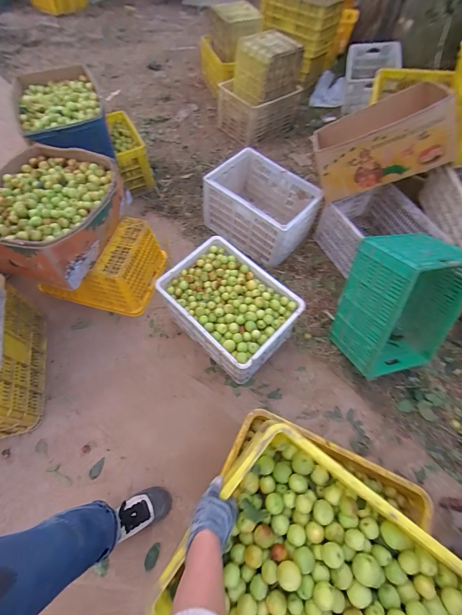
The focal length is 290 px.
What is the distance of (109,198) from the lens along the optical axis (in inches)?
41.66

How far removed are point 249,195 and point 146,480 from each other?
1.500 metres

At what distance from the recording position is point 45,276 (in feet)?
3.430

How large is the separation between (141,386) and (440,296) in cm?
124.9

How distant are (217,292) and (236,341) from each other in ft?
0.690

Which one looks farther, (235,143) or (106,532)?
(235,143)

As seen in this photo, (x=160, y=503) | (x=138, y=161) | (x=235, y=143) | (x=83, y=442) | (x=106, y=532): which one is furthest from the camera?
(x=235, y=143)

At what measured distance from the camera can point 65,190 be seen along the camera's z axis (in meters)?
1.081

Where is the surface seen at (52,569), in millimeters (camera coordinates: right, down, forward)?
(-338, 496, 557)

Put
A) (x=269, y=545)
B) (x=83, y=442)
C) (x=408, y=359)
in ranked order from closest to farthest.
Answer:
(x=269, y=545)
(x=83, y=442)
(x=408, y=359)

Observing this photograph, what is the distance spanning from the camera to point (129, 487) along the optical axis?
3.481ft

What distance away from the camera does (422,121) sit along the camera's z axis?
3.436 ft

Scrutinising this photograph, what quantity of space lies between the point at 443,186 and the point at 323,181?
1.791ft

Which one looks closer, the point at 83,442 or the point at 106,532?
the point at 106,532

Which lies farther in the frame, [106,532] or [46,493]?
[46,493]

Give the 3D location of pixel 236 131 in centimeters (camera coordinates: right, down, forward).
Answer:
(4.3, -125.9, 209.9)

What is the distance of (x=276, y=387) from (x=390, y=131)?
3.507ft

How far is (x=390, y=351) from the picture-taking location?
1.274 m

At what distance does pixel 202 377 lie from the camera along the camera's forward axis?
125.4 cm

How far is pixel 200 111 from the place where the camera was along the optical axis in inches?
89.53

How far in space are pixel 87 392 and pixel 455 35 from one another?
248.1cm

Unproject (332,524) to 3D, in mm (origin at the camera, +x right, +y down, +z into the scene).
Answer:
(180, 384, 522)

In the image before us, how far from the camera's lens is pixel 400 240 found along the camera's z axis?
1.091m
